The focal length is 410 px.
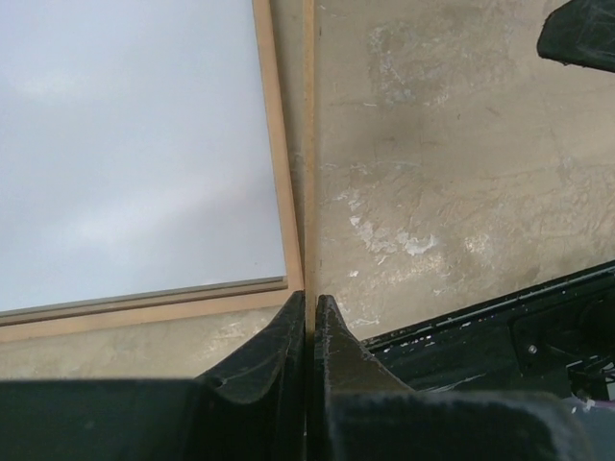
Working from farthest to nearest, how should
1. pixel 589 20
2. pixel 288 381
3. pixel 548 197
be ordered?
pixel 548 197
pixel 589 20
pixel 288 381

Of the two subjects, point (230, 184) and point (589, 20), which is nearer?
point (589, 20)

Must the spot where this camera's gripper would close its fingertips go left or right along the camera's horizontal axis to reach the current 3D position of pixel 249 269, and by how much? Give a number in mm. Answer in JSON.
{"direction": "left", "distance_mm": 59}

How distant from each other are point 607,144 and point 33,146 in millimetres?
560

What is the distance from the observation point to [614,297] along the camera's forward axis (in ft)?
1.370

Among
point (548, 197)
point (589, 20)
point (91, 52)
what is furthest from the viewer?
point (548, 197)

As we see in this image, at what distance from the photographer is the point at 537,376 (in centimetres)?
43.5

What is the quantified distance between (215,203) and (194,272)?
0.233 ft

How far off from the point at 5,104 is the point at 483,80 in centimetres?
44.2

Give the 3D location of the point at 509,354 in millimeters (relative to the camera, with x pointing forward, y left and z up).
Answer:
(434, -222, -136)

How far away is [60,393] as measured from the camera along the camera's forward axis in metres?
0.034

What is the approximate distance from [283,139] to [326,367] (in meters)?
0.332

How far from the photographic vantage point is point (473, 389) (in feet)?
1.429

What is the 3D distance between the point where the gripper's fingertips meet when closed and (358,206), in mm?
267

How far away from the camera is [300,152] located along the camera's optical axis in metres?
0.397

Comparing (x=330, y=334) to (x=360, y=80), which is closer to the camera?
(x=330, y=334)

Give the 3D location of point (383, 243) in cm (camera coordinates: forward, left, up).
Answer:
(41.2, -7.7, -1.3)

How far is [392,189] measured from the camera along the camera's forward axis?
0.405 meters

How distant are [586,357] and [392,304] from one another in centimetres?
22.4

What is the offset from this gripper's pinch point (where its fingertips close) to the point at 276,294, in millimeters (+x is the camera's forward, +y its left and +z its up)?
(258, 33, -37)

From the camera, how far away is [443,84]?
391 mm

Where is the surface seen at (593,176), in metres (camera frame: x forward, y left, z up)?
(0.409, -0.299, 0.057)

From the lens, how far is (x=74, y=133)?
0.389 m

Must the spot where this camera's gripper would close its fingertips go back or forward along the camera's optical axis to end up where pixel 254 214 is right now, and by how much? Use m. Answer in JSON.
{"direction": "forward", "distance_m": 0.256}

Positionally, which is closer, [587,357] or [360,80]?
[360,80]

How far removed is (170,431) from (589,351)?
20.07 inches

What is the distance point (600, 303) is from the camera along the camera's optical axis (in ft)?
1.354
